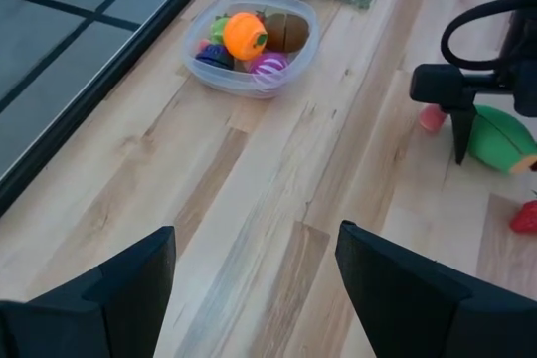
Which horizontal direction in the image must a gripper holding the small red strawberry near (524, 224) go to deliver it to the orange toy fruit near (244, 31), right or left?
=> Left
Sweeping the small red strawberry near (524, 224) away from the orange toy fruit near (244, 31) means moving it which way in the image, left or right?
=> Right
